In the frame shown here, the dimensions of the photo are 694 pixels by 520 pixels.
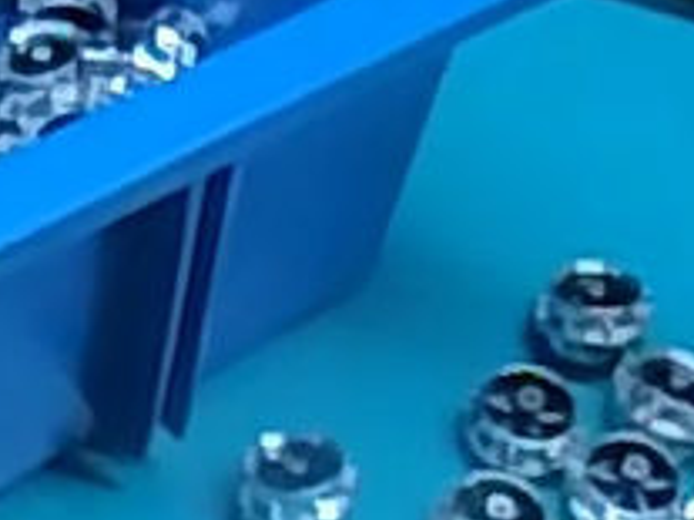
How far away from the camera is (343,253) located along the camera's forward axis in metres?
0.498

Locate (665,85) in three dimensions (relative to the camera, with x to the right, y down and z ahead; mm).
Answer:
(80, -44, 563)

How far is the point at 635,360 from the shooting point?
1.623 feet

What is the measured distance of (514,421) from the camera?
0.483m

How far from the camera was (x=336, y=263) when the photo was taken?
1.630ft

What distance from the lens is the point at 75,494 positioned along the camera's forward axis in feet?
1.525

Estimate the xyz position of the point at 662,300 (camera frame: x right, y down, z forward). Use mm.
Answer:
(71, 9, 506)

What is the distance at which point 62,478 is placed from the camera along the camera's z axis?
0.467m

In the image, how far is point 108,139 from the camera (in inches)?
15.09

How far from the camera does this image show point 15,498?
1.516 feet

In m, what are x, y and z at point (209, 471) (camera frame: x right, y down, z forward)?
(-0.029, 0.045, 0.469)

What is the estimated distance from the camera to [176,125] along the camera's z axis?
15.28 inches
